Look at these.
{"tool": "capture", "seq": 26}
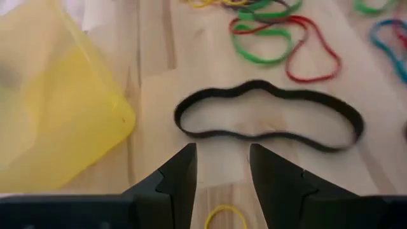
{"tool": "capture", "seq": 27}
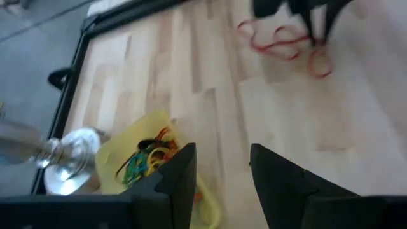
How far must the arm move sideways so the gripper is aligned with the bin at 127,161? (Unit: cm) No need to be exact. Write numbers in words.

Left by fourteen centimetres.

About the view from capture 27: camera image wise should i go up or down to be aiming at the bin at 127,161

Down.

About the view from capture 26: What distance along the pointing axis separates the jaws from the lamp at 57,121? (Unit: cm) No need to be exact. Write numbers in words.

Eleven centimetres.

